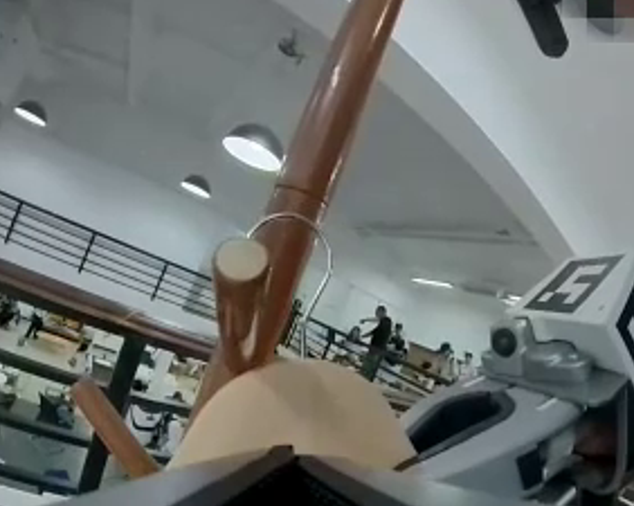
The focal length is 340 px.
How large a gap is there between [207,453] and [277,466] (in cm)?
5.4

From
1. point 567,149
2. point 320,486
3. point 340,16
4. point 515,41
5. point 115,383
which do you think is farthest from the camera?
point 567,149

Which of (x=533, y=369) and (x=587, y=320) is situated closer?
(x=587, y=320)

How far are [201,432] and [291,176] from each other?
0.127m

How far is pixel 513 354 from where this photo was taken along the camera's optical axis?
18.7 centimetres

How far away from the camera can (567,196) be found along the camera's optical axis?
2.102 metres

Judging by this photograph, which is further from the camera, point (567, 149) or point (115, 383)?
point (567, 149)

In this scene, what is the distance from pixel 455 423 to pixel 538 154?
2.169m

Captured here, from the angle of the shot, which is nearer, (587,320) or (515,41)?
(587,320)

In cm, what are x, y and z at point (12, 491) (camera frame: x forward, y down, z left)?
(79.1, 86.3, 112.2)

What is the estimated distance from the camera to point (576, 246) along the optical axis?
7.368 feet

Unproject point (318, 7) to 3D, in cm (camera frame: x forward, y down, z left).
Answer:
(111.9, -89.9, -1.5)

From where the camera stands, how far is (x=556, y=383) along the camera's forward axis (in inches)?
6.15

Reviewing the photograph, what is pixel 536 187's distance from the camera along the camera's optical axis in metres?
1.809

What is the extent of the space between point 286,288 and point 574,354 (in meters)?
0.155

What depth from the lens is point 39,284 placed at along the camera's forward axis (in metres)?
0.714

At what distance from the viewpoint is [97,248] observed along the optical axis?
5.890 m

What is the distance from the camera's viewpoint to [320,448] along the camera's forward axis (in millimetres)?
135

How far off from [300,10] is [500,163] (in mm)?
1206

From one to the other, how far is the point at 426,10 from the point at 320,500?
5.639 feet

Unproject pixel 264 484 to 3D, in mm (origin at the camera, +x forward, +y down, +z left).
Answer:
(85, 67, 15)

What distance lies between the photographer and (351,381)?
16.0 centimetres

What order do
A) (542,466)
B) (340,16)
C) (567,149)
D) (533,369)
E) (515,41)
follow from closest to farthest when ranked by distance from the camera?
1. (542,466)
2. (533,369)
3. (340,16)
4. (515,41)
5. (567,149)
